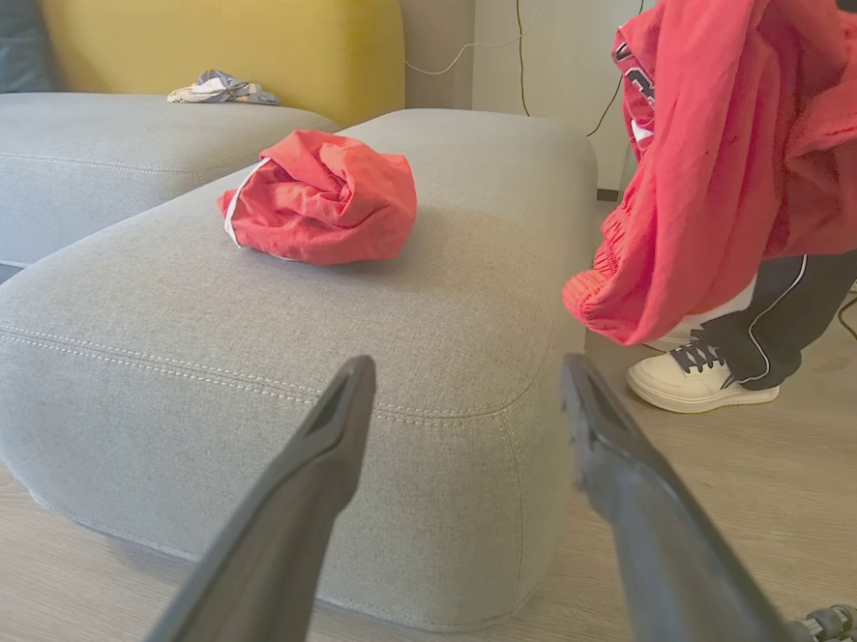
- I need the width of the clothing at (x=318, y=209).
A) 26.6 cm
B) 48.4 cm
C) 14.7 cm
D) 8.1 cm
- C
